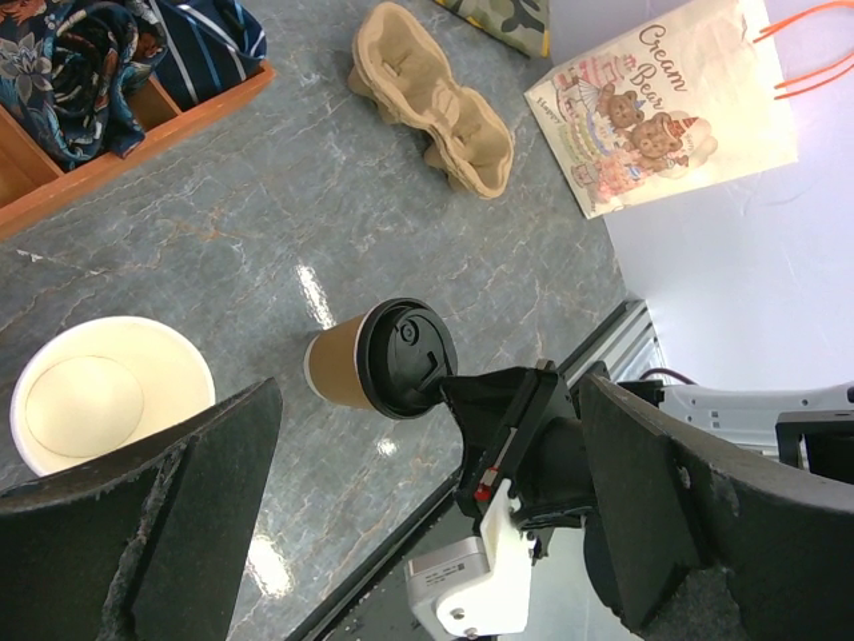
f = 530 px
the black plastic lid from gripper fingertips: 22 centimetres
